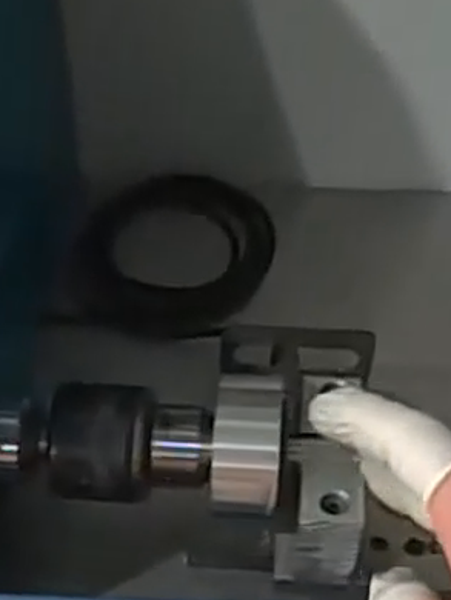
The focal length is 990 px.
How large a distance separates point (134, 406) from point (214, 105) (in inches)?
9.20

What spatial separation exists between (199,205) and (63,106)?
8.5 cm

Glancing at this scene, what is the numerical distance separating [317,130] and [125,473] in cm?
26.0

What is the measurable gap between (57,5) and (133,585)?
0.902 ft

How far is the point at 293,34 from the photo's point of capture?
50.3cm

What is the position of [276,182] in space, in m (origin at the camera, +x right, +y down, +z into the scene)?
(0.026, -0.061, 0.541)

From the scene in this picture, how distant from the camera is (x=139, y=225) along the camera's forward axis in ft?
1.71

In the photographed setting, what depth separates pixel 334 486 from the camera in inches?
12.71

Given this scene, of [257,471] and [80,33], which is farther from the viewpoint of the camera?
[80,33]

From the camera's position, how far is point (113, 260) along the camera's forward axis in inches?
19.90

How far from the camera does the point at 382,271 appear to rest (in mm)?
514

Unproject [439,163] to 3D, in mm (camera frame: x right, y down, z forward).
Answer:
(109, -68, 534)

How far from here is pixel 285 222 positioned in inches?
20.87

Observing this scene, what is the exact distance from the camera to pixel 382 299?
1.650 feet

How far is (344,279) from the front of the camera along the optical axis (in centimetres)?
51.1

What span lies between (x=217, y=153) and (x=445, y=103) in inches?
4.55

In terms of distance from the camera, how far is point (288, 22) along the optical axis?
1.640ft

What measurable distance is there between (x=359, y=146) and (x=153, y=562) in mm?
253

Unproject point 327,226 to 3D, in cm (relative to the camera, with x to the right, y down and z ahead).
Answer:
(5.2, -3.7, 52.9)
